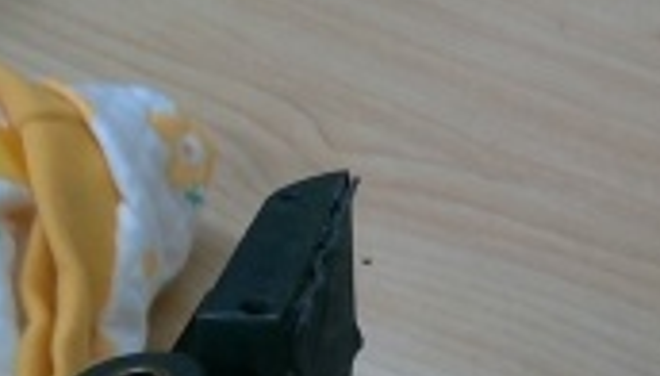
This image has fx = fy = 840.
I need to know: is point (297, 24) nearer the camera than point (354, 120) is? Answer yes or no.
no
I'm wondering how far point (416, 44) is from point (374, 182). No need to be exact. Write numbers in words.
seventy-four millimetres
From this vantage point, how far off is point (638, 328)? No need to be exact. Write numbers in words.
two hundred twelve millimetres
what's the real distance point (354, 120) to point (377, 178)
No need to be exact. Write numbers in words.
thirty-one millimetres
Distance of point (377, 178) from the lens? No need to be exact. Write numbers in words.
two hundred seventy-one millimetres
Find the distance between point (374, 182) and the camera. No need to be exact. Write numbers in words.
two hundred seventy-one millimetres
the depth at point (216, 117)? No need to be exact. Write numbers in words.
three hundred nine millimetres
